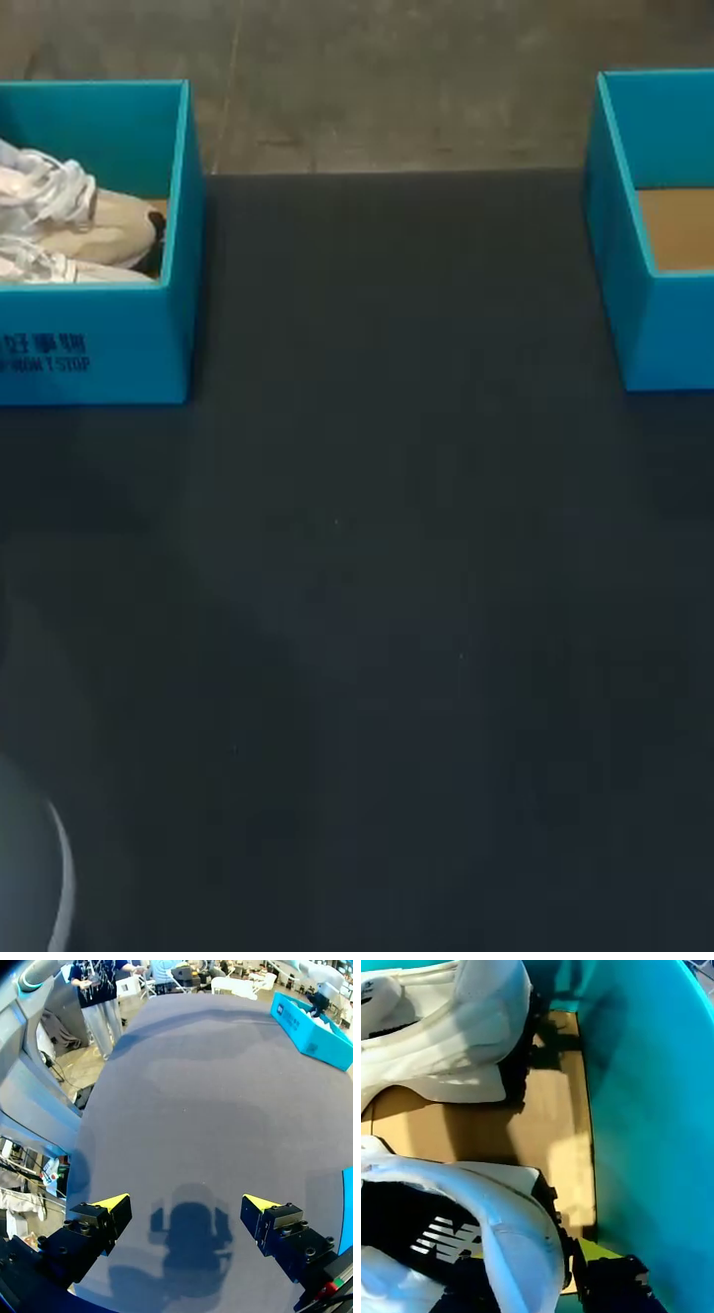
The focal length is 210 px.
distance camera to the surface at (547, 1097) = 0.177 m.
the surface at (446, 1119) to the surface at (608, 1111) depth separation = 0.028 m.
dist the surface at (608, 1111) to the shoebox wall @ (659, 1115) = 0.056 m.
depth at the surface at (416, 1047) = 0.090 m.
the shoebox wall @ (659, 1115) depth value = 0.085 m.
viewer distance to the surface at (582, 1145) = 0.173 m.
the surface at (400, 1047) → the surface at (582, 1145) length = 0.151 m.
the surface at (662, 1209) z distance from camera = 0.081 m.
